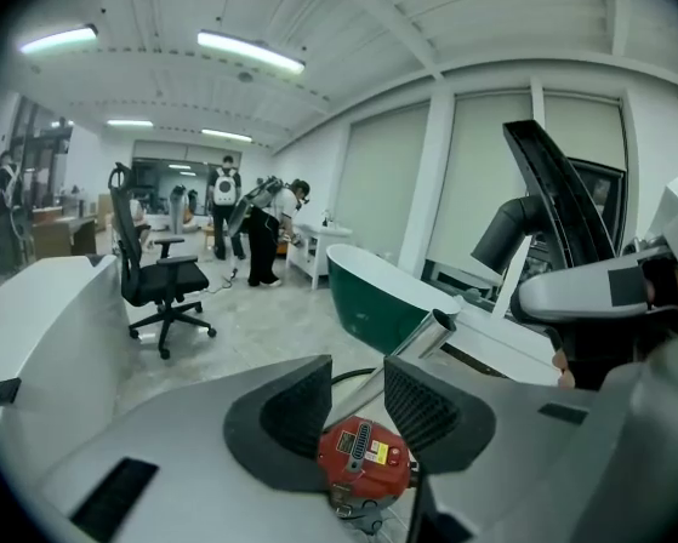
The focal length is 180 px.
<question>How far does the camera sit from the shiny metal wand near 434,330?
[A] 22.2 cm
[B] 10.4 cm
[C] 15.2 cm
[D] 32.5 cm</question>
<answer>C</answer>
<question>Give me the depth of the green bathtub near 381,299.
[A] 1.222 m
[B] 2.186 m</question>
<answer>A</answer>
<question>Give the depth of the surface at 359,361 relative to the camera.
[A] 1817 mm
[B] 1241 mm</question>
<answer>B</answer>
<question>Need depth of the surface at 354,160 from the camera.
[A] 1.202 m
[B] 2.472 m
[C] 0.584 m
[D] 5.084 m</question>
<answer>B</answer>
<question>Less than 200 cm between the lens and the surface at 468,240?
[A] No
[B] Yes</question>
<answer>B</answer>
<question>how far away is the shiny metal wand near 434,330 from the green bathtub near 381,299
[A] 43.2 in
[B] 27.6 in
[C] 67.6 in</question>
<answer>A</answer>
